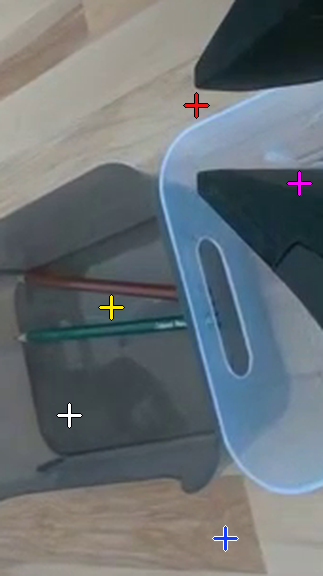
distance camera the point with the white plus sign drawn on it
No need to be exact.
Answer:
~40 cm
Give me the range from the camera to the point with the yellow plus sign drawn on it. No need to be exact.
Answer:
~38 cm
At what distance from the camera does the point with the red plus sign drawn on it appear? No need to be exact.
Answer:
~33 cm
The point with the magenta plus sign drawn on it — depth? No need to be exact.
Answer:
~8 cm
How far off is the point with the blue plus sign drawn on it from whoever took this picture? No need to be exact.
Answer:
~34 cm
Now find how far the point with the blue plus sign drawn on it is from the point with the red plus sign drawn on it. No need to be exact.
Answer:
~23 cm
